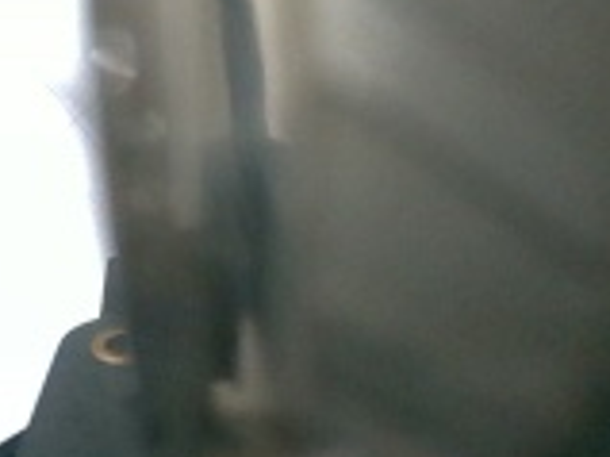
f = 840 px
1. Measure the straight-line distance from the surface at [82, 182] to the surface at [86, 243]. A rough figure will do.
1 inch or so.
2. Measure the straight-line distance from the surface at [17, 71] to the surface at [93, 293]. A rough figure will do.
4 inches or so.
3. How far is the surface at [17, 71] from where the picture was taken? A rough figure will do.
Depth: 12 inches.
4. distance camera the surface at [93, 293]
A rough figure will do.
The depth is 10 inches.
